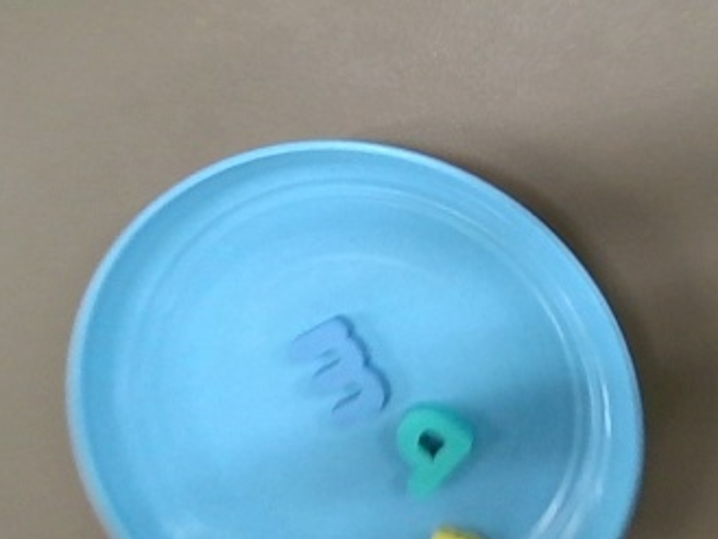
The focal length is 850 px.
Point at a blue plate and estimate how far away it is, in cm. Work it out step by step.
Location: (315, 291)
Opposite edges: (88, 294), (623, 532)
Size in pixels = √((623 − 88)² + (532 − 294)²) = 586 px
True size ≈ 19.7 cm
Distance = focal length × true size / size in pixels = 850 × 19.7 / 586 = 28.6 cm
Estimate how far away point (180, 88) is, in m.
0.281
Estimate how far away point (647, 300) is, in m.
0.282
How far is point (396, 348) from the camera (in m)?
0.293
